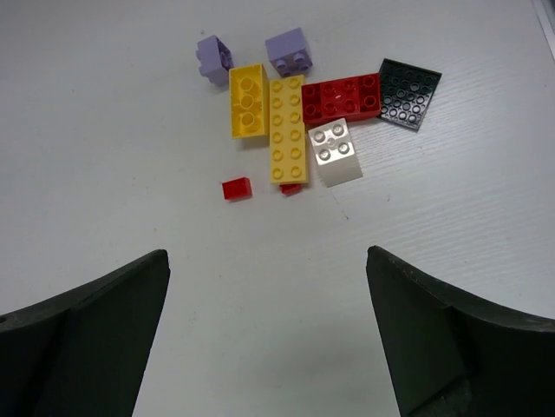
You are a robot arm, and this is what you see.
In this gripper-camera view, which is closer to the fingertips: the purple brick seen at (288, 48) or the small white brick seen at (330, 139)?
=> small white brick
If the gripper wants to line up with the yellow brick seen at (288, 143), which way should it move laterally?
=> right
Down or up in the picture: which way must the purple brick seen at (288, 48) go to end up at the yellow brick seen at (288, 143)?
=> down
